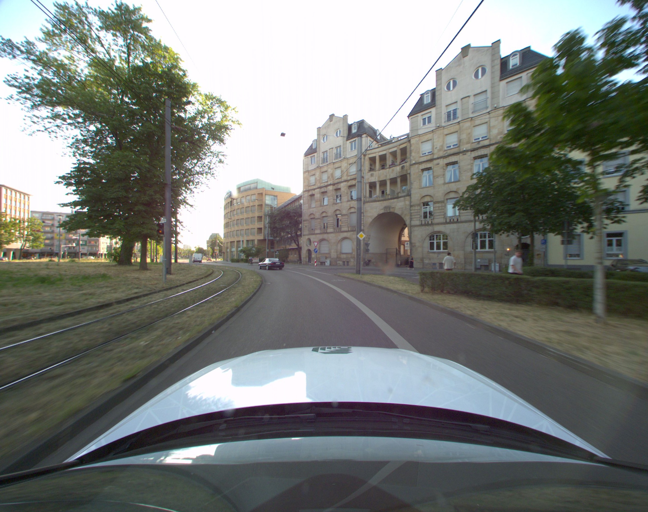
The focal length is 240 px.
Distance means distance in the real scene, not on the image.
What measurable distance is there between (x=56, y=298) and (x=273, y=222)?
40.8 meters

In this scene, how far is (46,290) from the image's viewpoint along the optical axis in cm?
838

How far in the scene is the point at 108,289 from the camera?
8729 mm

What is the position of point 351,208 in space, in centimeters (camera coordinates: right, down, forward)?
(362, -724, 3844)

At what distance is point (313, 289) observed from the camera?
11.2 metres

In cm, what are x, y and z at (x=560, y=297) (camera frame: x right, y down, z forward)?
(593, 108, 620)

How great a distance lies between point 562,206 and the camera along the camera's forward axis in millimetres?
12822

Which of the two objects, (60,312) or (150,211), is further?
(150,211)

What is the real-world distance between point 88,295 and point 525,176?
13195mm

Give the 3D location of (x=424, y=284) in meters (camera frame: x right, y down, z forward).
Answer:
(3.61, 1.10, 9.14)

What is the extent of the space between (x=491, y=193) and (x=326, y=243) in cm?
2908

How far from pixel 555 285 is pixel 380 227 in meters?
33.9

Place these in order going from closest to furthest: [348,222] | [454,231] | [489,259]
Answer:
[489,259] → [454,231] → [348,222]

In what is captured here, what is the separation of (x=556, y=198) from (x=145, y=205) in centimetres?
2469

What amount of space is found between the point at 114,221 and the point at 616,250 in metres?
38.2

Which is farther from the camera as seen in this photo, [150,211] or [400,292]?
[150,211]

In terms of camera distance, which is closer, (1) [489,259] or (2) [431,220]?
(1) [489,259]

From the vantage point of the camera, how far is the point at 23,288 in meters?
8.49

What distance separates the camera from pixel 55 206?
1382 cm

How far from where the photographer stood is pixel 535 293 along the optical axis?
6696mm

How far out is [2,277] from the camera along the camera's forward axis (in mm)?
10935

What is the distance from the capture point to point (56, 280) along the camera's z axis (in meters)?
10.1

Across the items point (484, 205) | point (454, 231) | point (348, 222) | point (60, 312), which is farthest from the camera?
point (348, 222)
